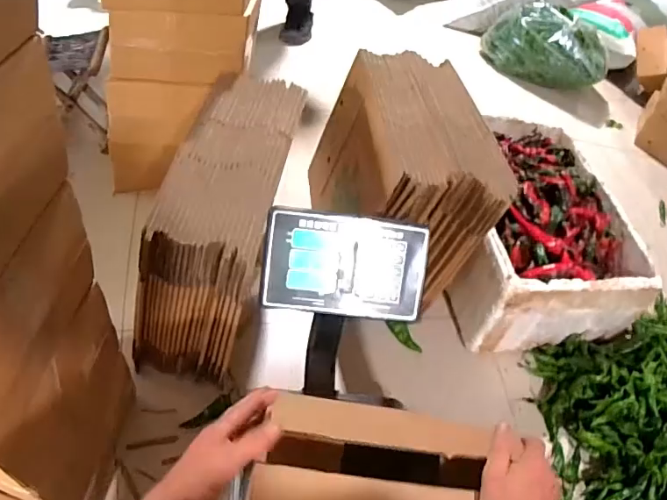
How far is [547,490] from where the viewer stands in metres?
0.472

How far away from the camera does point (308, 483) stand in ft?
1.531

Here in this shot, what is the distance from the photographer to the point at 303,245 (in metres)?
0.776

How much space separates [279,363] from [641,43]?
84.23 inches

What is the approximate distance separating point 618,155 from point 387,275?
4.880ft

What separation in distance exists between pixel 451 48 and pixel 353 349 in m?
1.524

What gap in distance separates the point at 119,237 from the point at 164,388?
1.564ft

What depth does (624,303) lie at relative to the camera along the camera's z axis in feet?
3.392

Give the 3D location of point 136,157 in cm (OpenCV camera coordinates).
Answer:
(-43.8, -22.4, 115.5)

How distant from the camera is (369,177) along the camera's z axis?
0.991m

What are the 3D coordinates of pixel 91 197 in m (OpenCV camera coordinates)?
(-0.625, -0.162, 1.310)

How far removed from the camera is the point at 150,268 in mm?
763

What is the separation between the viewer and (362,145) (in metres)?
1.041

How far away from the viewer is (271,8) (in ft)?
6.136

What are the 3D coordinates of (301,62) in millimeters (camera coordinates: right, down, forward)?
(-111, -660, 1804)

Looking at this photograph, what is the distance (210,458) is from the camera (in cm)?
45.3

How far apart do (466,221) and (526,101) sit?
4.076ft
